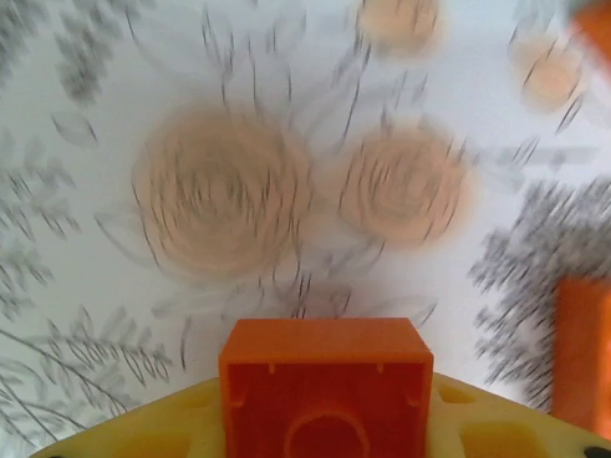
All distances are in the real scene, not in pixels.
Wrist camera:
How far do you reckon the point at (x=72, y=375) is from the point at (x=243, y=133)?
0.068 meters
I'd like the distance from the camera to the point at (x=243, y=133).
0.110 meters
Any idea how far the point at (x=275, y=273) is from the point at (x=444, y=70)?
0.061 meters
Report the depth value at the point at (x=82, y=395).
0.113 meters
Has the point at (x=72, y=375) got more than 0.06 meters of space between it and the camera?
Yes
